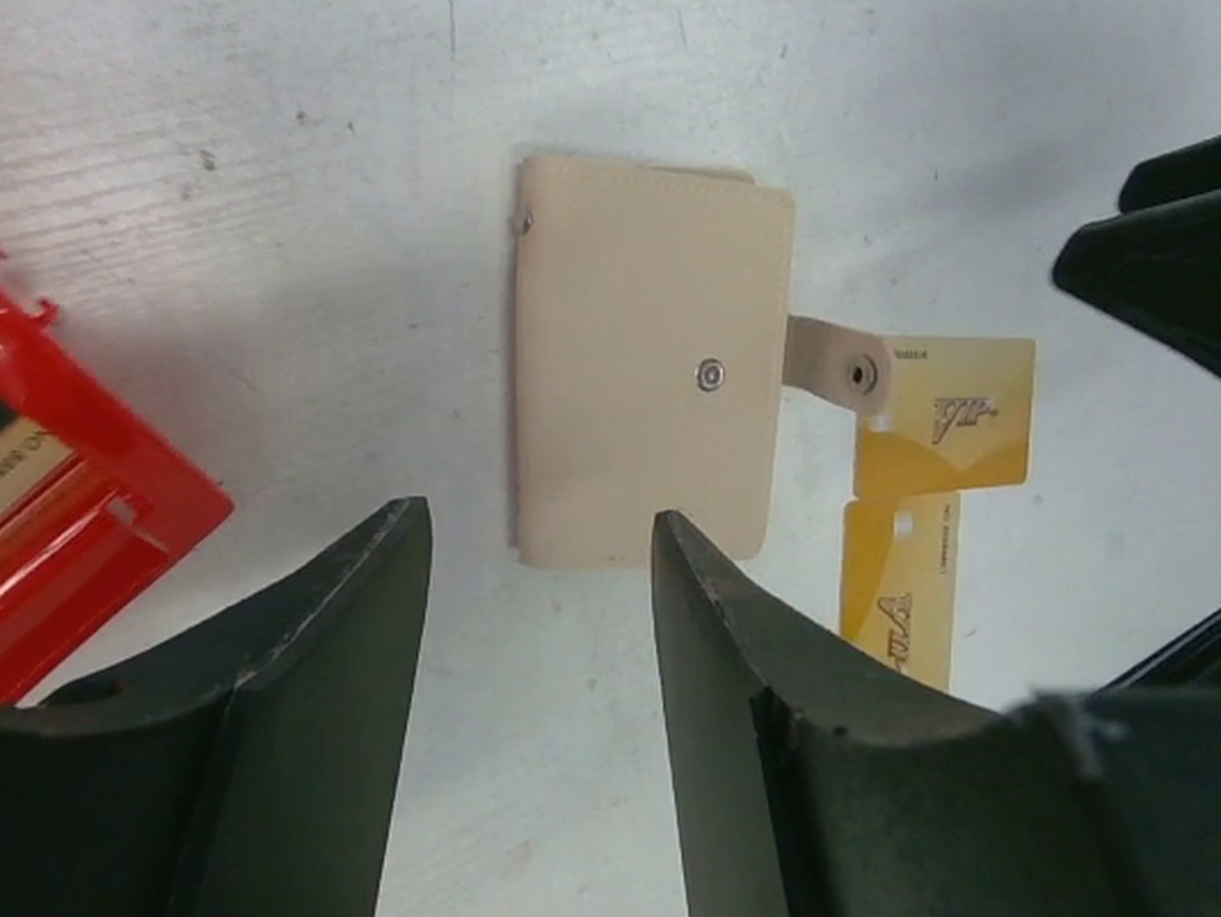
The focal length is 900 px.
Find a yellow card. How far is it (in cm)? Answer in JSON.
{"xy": [950, 431], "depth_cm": 31.2}
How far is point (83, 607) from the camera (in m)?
0.166
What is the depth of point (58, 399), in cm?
12.8
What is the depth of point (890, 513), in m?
0.304
